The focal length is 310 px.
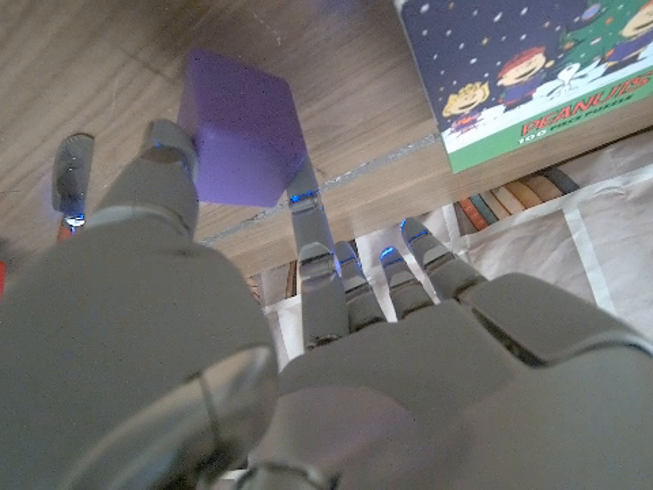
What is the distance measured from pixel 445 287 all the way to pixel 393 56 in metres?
0.130

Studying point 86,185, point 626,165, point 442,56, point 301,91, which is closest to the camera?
point 442,56

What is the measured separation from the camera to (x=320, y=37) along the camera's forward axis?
0.156 m

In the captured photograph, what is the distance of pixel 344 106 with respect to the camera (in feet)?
0.689

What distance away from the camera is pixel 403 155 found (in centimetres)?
29.5

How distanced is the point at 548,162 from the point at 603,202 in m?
0.087

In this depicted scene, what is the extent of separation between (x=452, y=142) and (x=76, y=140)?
0.702ft

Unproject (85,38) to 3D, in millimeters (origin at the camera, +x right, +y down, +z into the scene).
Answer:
(-97, -77, 140)

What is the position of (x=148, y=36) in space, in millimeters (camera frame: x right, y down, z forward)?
(-75, -82, 142)

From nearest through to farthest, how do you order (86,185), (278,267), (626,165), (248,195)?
(248,195)
(86,185)
(626,165)
(278,267)

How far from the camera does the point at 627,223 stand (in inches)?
14.39

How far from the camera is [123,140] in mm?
203

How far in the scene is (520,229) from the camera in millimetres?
435

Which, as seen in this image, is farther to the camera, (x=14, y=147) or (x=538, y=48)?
(x=14, y=147)

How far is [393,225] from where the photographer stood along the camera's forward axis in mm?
565

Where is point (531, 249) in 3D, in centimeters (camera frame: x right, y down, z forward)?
(30.9, 0.7, 42.4)

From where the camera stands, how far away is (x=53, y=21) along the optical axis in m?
0.132

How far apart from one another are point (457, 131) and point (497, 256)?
366mm

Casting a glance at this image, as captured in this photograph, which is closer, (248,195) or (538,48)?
(538,48)

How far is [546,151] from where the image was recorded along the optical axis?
369 millimetres

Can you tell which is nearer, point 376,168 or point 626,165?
point 376,168

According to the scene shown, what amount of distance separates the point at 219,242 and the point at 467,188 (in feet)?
1.208

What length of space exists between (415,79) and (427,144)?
0.321 feet
